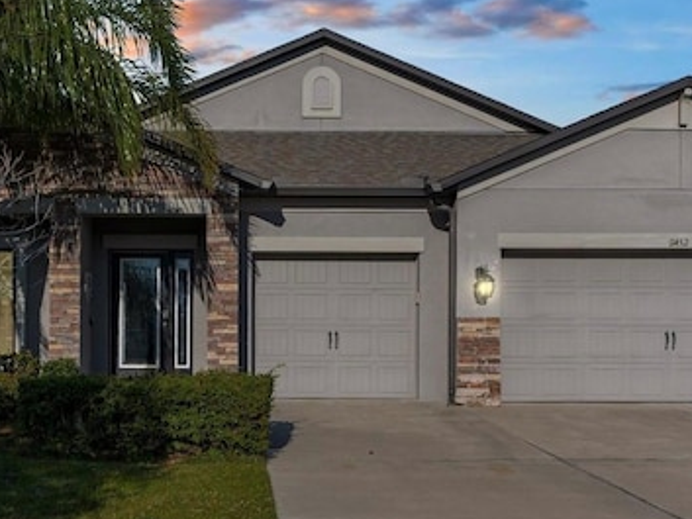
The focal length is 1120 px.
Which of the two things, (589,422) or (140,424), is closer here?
(140,424)

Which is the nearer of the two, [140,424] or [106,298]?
[140,424]

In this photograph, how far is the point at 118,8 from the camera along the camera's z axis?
1260 cm

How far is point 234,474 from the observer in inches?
406

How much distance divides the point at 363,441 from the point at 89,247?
6529 mm

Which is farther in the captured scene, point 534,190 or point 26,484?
point 534,190

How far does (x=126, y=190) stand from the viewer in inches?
636

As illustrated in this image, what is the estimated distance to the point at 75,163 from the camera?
52.8ft

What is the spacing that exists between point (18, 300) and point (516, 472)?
9069 millimetres

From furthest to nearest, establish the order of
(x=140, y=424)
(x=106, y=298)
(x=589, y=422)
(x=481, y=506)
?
(x=106, y=298), (x=589, y=422), (x=140, y=424), (x=481, y=506)

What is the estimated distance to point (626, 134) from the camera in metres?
16.8

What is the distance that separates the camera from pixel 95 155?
1610cm

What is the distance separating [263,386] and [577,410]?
6479mm

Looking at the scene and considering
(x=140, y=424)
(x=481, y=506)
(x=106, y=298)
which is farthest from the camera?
(x=106, y=298)

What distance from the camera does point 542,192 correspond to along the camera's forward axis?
16.8 metres

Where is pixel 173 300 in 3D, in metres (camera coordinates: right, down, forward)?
(-2.85, 0.68, 18.48)

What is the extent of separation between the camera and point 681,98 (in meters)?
16.8

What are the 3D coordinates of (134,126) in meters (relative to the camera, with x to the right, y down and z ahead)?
(-2.43, -1.53, 12.78)

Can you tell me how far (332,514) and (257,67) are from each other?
11.9 metres

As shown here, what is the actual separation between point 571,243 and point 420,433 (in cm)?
462

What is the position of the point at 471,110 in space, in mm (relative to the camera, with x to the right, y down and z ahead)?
(2247, -2671, 19990)

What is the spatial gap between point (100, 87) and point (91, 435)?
3831 mm

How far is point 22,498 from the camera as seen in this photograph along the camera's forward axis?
917 centimetres
